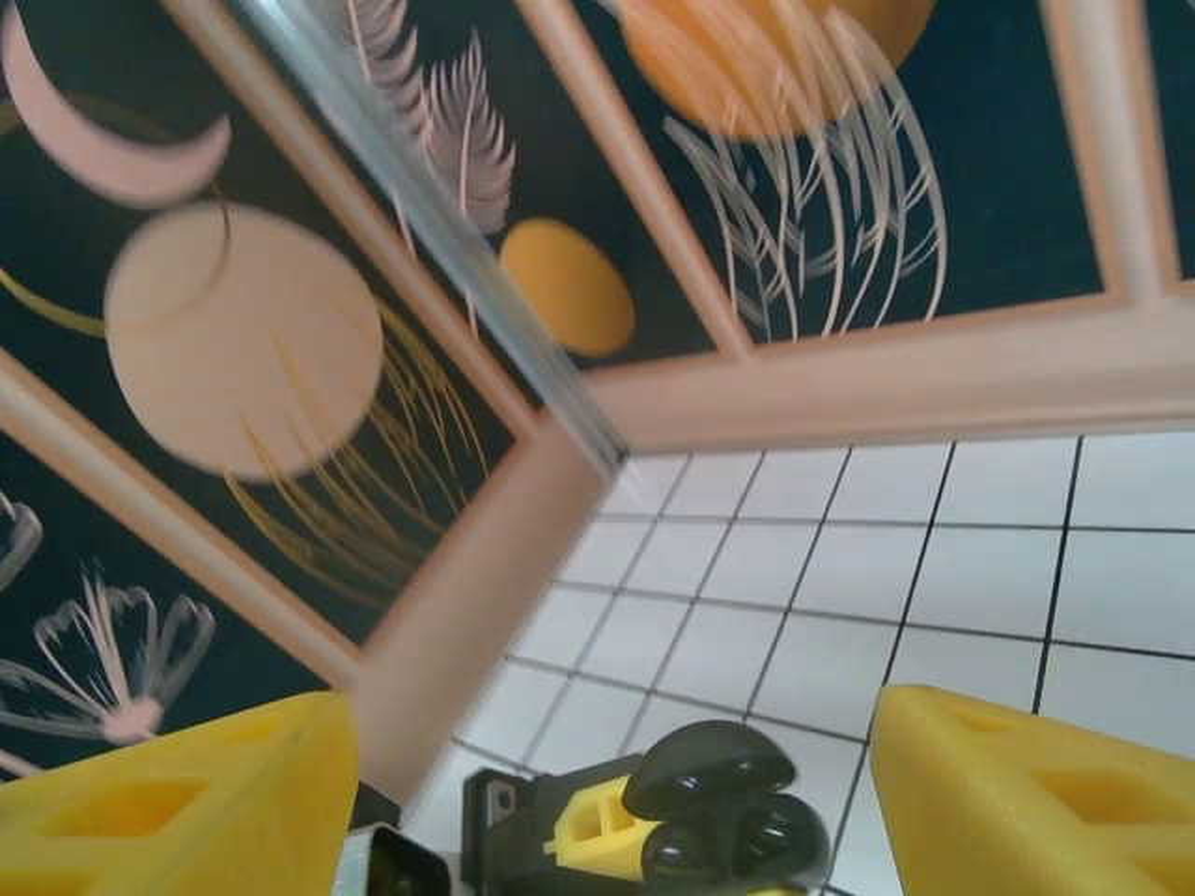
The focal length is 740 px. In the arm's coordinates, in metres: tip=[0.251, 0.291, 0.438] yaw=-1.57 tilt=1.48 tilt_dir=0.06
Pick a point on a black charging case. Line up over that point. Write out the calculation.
Black charging case: at (721, 831)
Going straight down, the gripper lands: below the picture
Offset right in the picture ≈ -0.031 m
Offset up in the picture ≈ 0.047 m
Picture right, in the arm's axes = (cos(yaw), sin(yaw)) = (cos(-1.57), sin(-1.57)) = (0.001, -1.000)
Picture up, in the arm's axes = (-sin(yaw), cos(yaw)) = (1.000, 0.001)
Move = offset right × picture right + offset up × picture up = -0.031 × (0.001, -1.000) + 0.047 × (1.000, 0.001) = (0.047, 0.031) m
New position = tip + move = (0.251, 0.291) + (0.047, 0.031) = (0.298, 0.322) m
Length of the move = √(0.047² + 0.031²) = 0.056 m
Lined up already (within 0.02 m)? 0.056 ≥ 0.02, so no
